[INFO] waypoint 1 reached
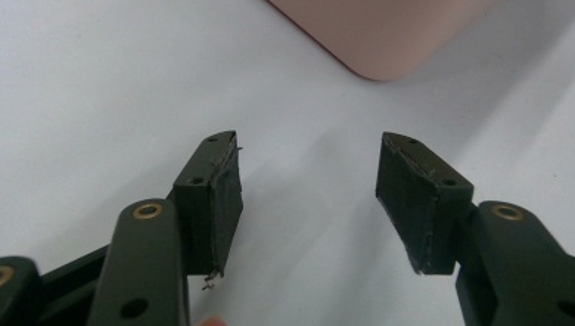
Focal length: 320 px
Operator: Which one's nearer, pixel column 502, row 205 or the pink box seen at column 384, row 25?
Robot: pixel column 502, row 205
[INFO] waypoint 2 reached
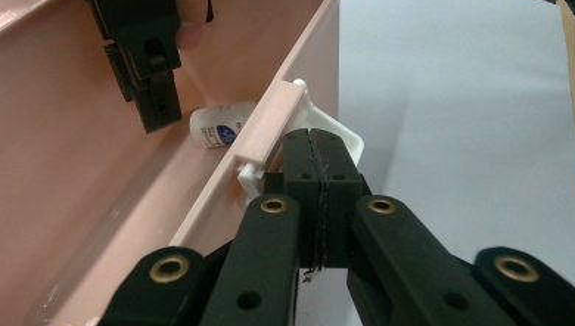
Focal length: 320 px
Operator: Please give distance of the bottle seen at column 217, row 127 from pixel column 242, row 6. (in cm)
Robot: 8.8
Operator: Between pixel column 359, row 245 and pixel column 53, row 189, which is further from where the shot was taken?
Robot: pixel column 53, row 189
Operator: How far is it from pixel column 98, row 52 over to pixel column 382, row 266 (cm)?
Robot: 23.1
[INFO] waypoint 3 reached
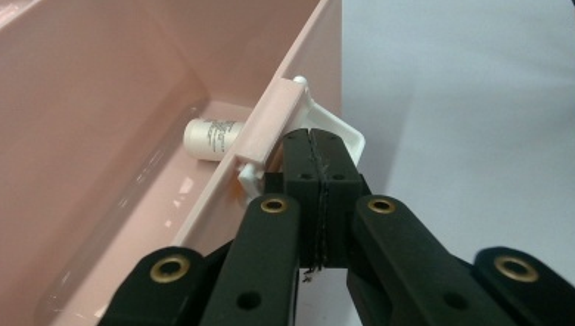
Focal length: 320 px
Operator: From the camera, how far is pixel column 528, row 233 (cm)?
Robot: 18.6
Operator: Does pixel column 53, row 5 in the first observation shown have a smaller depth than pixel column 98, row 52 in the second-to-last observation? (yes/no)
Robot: yes
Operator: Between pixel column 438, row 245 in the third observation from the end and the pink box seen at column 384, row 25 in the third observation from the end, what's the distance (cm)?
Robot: 8.8
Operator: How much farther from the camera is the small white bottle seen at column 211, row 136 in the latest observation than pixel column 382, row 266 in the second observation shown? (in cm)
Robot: 16.7
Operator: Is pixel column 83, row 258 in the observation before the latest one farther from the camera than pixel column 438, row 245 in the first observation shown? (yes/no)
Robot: yes
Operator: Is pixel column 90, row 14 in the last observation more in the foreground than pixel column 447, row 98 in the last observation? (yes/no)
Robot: yes
